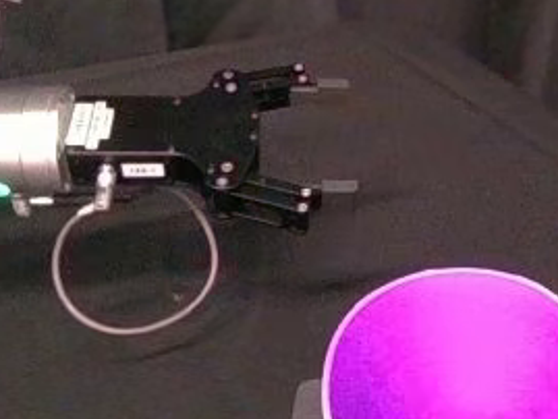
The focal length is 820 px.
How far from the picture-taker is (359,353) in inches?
6.35

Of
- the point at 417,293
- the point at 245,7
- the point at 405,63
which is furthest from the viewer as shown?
the point at 245,7

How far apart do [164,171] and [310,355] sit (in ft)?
0.417

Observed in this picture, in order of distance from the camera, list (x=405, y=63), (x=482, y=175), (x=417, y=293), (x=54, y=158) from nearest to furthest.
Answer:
(x=417, y=293)
(x=54, y=158)
(x=482, y=175)
(x=405, y=63)

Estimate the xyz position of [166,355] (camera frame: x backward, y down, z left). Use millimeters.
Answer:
(-469, 79, 59)

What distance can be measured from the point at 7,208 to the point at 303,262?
0.229 metres

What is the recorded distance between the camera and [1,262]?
56.0 centimetres

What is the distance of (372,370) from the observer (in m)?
0.165

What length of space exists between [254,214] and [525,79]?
26.73 inches

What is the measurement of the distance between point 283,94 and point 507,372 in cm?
32.7

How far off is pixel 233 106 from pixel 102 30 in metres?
0.440

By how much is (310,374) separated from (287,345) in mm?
27

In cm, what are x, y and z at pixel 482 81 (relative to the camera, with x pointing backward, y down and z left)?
(-74.6, -12.0, -19.1)

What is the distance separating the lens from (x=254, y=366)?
0.455m

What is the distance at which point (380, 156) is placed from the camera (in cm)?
64.0

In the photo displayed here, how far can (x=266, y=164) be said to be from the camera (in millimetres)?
643

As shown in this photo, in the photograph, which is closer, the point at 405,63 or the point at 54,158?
the point at 54,158

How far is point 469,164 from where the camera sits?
61.9cm

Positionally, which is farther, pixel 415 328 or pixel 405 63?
pixel 405 63

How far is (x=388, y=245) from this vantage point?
537 millimetres

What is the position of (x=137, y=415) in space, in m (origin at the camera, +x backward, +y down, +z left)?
(-0.433, 0.103, 0.069)

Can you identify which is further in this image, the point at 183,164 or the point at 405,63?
the point at 405,63

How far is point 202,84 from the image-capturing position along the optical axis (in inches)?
31.02
